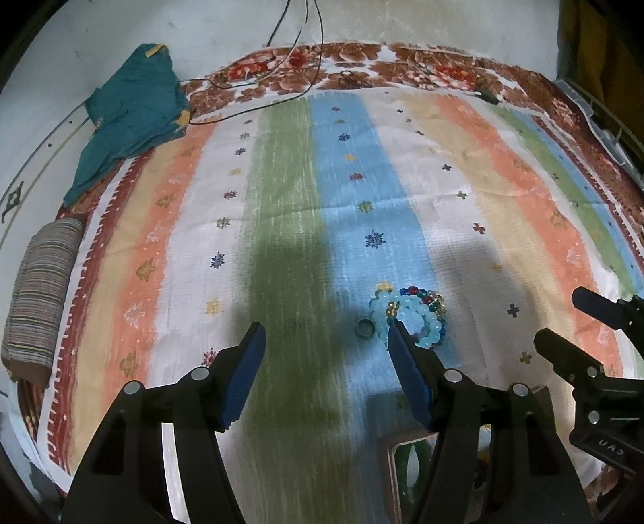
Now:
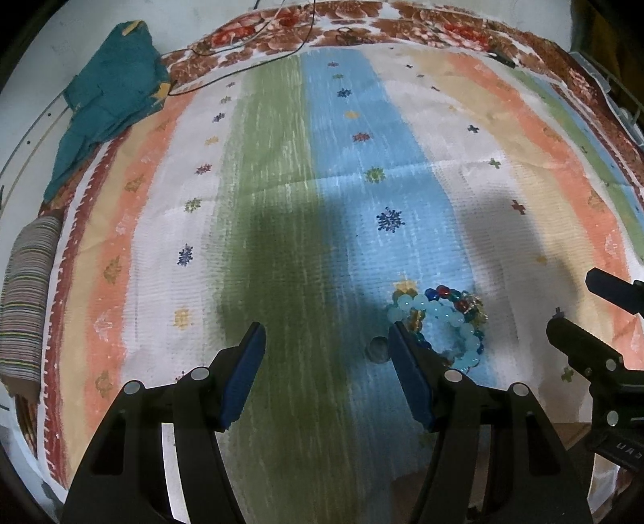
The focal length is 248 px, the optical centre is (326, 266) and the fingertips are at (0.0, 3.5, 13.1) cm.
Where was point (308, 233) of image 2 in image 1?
[314, 248]
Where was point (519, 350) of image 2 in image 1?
[477, 335]
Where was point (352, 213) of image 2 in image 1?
[347, 234]
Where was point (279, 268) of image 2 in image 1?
[293, 271]
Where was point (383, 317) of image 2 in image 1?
[367, 306]
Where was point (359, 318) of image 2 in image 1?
[350, 307]
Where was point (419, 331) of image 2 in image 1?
[395, 317]
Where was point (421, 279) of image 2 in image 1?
[396, 281]
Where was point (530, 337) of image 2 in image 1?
[486, 326]
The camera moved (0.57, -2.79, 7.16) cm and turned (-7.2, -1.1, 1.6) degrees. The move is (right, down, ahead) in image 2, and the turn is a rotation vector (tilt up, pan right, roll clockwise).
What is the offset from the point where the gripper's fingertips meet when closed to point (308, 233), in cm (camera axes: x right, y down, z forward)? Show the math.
Same point in image 1: (314, 248)
Lens distortion: small
Without the rotation = (314, 248) rotated by (7.2, 1.1, -1.6) degrees = (318, 217)
Parallax in y = 217 - 233 = -16 px
Pixels from centre = 217 - 266 = -49 px
Depth = (focal length * move down - pixels from centre * move ahead) / parallax = (248 * (-2.79) - (-49) * 7.16) / (-16) = (-691.92 - (-350.84)) / (-16) = -341.08 / (-16) = 21.3 cm
Right of the camera = (x - centre x) * depth / focal length = (308 - 326) * 21.3 / 248 = -1.5 cm
Down from the camera = (y - centre y) * depth / focal length = (233 - 266) * 21.3 / 248 = -2.8 cm
From the fingertips = (right, down, depth) - fingertips = (-1.5, -2.8, 21.3) - (0.0, 3.5, 13.1) = (-1.5, -6.3, 8.2) cm
Is that point where the fingertips would close? no
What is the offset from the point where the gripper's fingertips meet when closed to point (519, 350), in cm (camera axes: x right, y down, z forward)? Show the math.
Same point in image 1: (477, 335)
Lens distortion: too large to triangulate
Depth by eye ~ 14.5 cm
Right of the camera ~ 15.5 cm
Down from the camera ~ 6.7 cm
From the fingertips = (right, down, depth) - fingertips = (15.5, 6.7, 14.5) - (0.0, 3.5, 13.1) = (15.5, 3.2, 1.4) cm
Is that point where the fingertips would close? no
